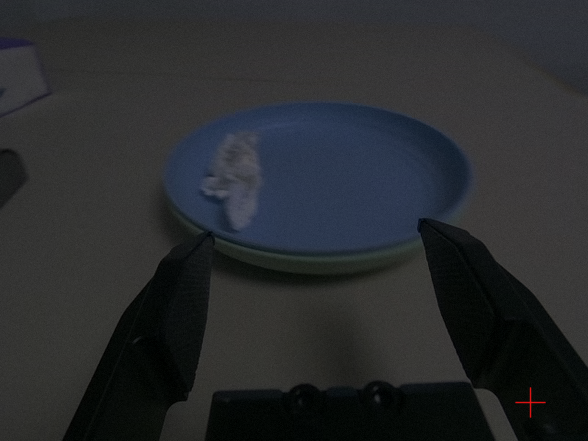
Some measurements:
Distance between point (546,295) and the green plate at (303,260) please 12.6 centimeters
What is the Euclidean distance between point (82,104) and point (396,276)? 37.6 centimeters
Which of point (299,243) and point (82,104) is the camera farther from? point (82,104)
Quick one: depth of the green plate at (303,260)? 16.9 centimeters
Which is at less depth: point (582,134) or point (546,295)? point (546,295)
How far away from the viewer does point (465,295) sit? 9.4 centimeters
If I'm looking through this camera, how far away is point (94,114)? 36.9 centimeters
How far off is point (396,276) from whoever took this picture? 19.4 centimeters
